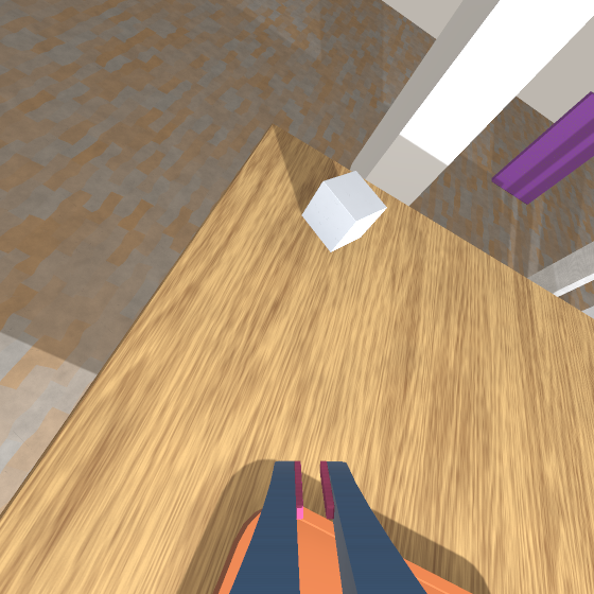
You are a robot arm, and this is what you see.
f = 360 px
What is the range offset of point (505, 404) behind point (469, 559)?
A: 5.9 cm B: 9.2 cm
Answer:
B
How far is the block at (343, 210) from me, looking through this camera?
A: 66.5 cm B: 33.3 cm C: 16.7 cm
Answer:
B
what is distance of point (97, 151) to the camera
A: 275.1 cm B: 67.3 cm C: 136.1 cm D: 33.3 cm
Answer:
C
Depth check: is point (477, 34) in front of point (0, 51) from the camera's point of view?
A: No B: Yes
Answer:
B
In the actual world, point (477, 34) is how far from the block at (343, 210)?
A: 46.2 cm B: 99.9 cm
Answer:
B
